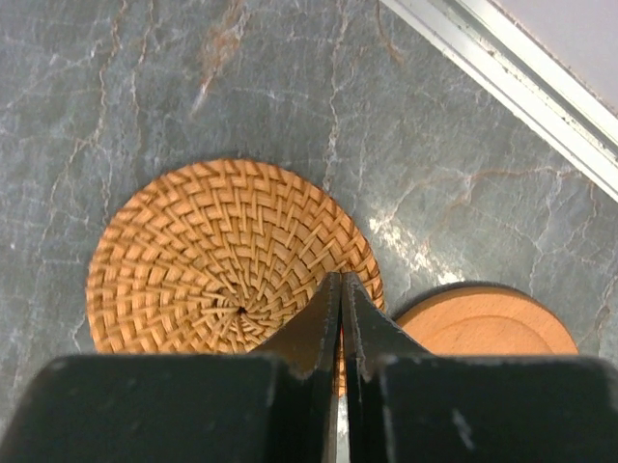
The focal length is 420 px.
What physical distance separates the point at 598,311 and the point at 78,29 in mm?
221

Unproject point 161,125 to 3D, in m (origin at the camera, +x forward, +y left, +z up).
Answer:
(0.152, 0.051, 0.037)

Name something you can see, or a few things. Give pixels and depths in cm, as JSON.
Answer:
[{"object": "pale wooden coaster", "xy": [489, 323], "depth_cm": 15.6}, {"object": "metal rail", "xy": [566, 116], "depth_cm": 15.0}]

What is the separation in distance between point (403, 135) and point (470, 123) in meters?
0.03

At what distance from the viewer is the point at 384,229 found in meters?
0.16

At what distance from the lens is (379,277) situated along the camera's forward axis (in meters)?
0.16

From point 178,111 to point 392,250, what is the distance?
92 mm

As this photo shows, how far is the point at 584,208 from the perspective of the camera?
0.15 metres

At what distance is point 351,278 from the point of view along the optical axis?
0.14 meters

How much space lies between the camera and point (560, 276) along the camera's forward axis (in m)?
0.16

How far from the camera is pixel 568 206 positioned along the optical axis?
6.07 inches

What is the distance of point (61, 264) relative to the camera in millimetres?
160

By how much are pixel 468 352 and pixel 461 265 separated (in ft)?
0.11

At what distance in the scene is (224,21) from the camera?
0.15 m

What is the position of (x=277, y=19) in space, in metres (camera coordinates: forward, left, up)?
(0.146, 0.011, 0.073)
